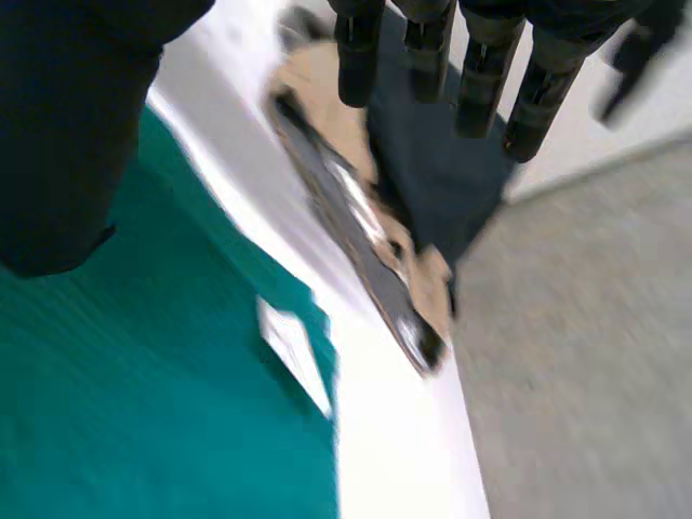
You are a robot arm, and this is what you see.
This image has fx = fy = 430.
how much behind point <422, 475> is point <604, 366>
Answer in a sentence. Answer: Point <604, 366> is 22 centimeters farther back.
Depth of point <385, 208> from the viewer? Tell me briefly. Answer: 48 centimeters.
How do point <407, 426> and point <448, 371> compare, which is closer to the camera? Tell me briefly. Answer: Point <407, 426>, it seems.
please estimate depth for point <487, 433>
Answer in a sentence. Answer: Its depth is about 62 centimeters.
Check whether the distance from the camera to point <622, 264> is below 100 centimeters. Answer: Yes
